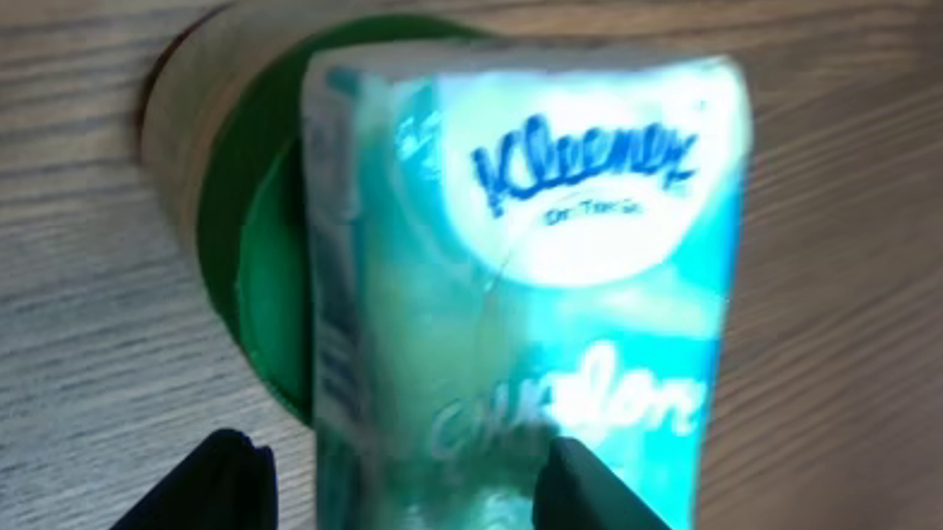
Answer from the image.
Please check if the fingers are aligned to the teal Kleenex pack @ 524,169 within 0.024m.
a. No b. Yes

a. No

